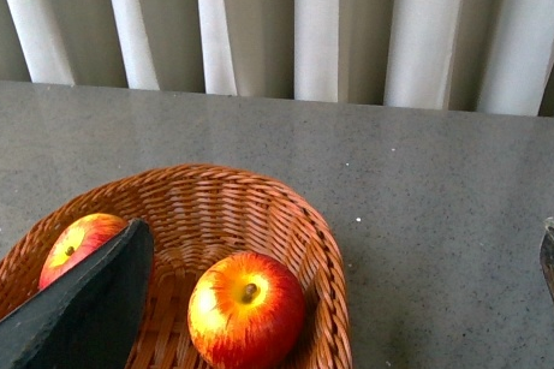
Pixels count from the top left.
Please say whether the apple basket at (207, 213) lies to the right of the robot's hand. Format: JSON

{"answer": false}

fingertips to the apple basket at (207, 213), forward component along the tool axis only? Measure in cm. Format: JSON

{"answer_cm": 25.0}

